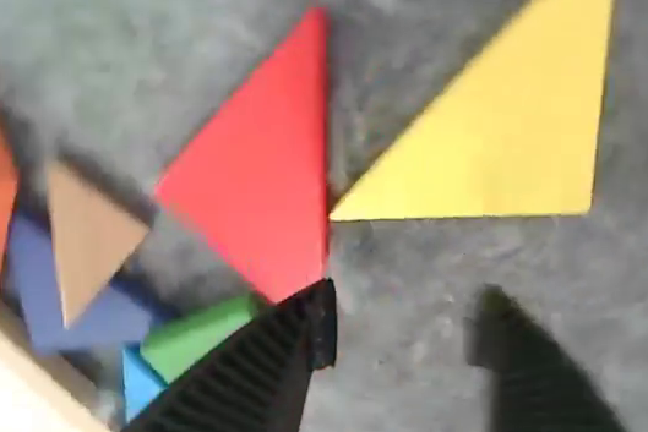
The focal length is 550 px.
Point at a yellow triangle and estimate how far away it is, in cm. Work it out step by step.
Pixel: (502, 145)
Opposite edges: (466, 65), (592, 184)
Span in the image = √((592 - 466)² + (184 - 65)²) = 173 px
Real span ≈ 4.5 cm
Depth = focal length × real span / span in the image = 550 × 4.5 / 173 = 14.3 cm
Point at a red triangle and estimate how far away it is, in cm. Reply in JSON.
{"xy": [246, 182], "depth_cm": 15.5}
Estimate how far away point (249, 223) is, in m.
0.159
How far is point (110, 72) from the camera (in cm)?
15.1
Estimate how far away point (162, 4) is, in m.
0.143
